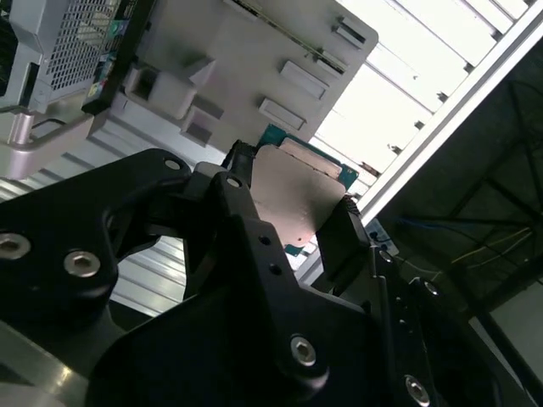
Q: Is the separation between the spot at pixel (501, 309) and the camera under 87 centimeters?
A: No.
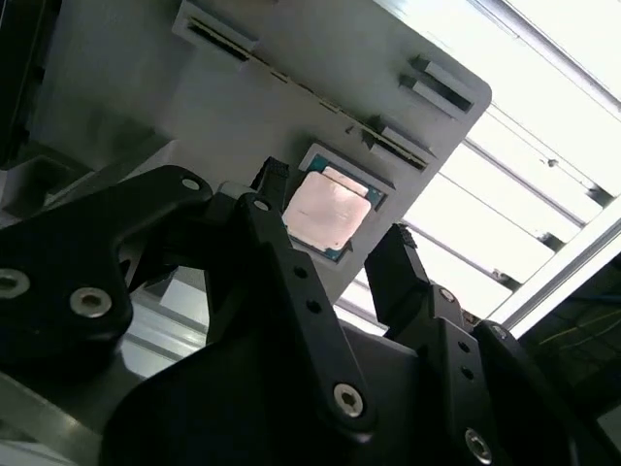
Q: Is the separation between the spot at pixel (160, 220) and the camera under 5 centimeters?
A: No.
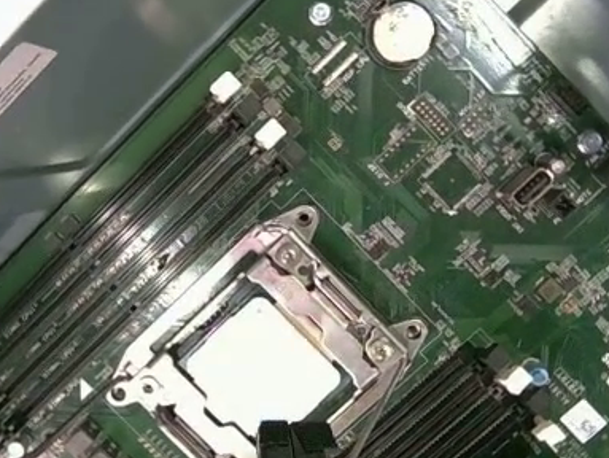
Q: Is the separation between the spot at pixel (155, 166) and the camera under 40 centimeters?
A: Yes.
